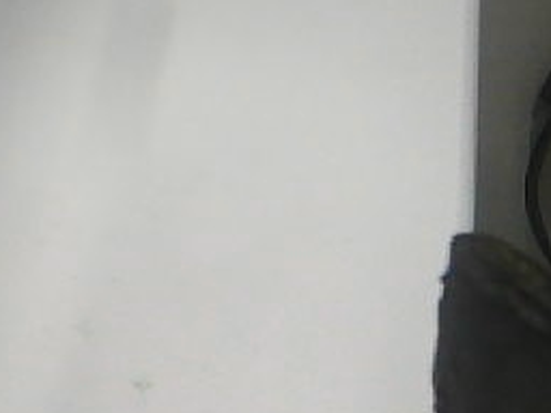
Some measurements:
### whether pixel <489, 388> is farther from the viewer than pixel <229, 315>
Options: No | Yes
No

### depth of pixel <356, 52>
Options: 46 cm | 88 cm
46 cm

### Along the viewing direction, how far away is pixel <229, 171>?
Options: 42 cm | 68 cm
42 cm

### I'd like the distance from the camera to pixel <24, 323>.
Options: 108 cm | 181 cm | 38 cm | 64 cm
38 cm

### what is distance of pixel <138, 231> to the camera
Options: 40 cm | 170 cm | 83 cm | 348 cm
40 cm

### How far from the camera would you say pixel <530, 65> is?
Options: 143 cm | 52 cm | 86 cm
143 cm

